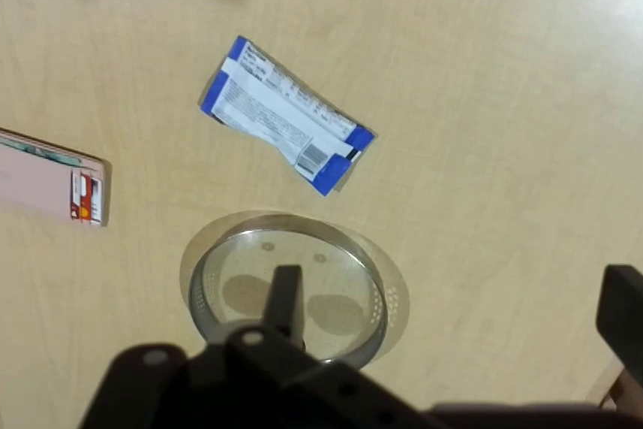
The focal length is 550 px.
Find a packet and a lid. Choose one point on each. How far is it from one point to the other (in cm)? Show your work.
Packet: at (286, 115), depth ~ 46.1 cm
Lid: at (348, 299), depth ~ 58.1 cm
Difference in the image plane ~ 17.6 cm
Depth difference = 58.1 - 46.1 = 12.0 cm
Total distance = sqrt(difference in the image plane**2 + depth difference**2) = sqrt(17.6**2 + 12.0**2) = 21.3 cm
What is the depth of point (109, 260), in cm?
59.2
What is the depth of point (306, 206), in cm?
52.9
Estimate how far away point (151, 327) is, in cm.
63.8
